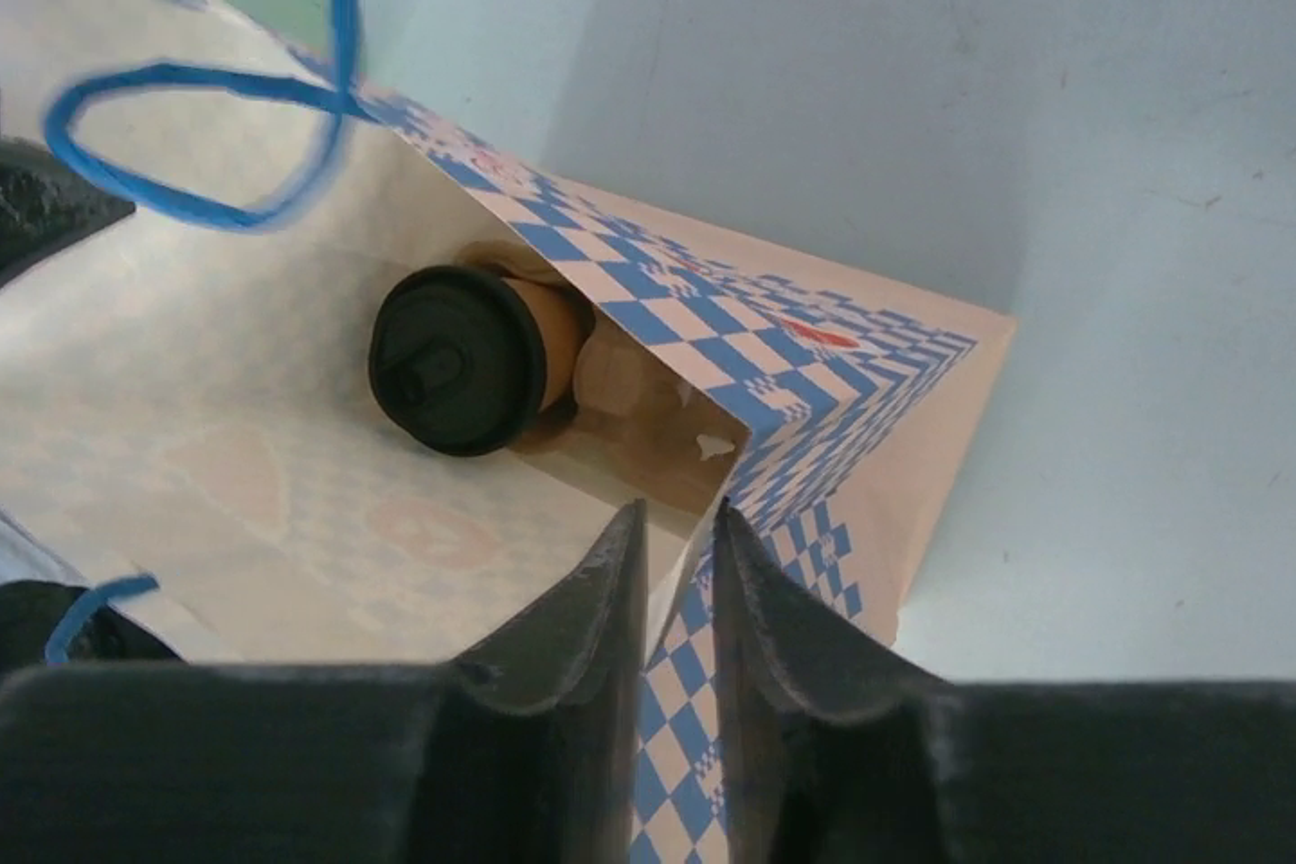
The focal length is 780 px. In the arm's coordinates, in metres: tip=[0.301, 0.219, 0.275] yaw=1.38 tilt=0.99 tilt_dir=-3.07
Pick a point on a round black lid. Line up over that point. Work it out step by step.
Round black lid: pixel (454, 355)
Going straight down, the gripper lands at: (867, 487)
Offset right in the picture ≈ -0.162 m
Offset up in the picture ≈ 0.059 m
Picture right, in the arm's axes = (cos(yaw), sin(yaw)) = (cos(1.38), sin(1.38)) = (0.190, 0.982)
Picture up, in the arm's axes = (-sin(yaw), cos(yaw)) = (-0.982, 0.190)
Move = offset right · picture right + offset up · picture up = -0.162 · (0.190, 0.982) + 0.059 · (-0.982, 0.190) = (-0.089, -0.148) m
Target = tip + move = (0.301, 0.219) + (-0.089, -0.148) = (0.212, 0.071) m
Length of the move = √((-0.089)² + (-0.148)²) = 0.173 m
Lined up before the move (within 0.02 m)? 0.173 ≥ 0.02, so no
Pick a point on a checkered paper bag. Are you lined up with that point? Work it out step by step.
Checkered paper bag: pixel (148, 404)
Going straight down, the gripper lands at: (867, 487)
Offset right in the picture ≈ -0.230 m
Offset up in the picture ≈ 0.033 m
Picture right, in the arm's axes = (cos(yaw), sin(yaw)) = (cos(1.38), sin(1.38)) = (0.190, 0.982)
Picture up, in the arm's axes = (-sin(yaw), cos(yaw)) = (-0.982, 0.190)
Move = offset right · picture right + offset up · picture up = -0.230 · (0.190, 0.982) + 0.033 · (-0.982, 0.190) = (-0.076, -0.220) m
Target = tip + move = (0.301, 0.219) + (-0.076, -0.220) = (0.225, -0.001) m
Length of the move = √((-0.076)² + (-0.220)²) = 0.233 m
Lined up (within 0.02 m)? 0.233 ≥ 0.02, so no
